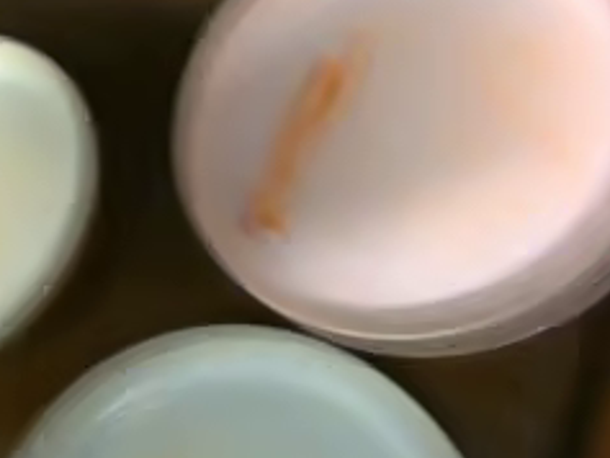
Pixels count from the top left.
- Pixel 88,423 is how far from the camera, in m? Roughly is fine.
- 0.34 meters
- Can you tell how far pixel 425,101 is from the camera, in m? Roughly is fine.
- 0.37 meters
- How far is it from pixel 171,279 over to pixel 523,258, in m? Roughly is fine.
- 0.15 meters
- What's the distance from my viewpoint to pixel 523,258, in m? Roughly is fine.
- 0.33 meters
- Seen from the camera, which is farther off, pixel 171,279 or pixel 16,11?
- pixel 16,11
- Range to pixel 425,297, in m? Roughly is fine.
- 0.34 meters
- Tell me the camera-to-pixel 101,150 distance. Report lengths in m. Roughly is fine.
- 0.41 meters
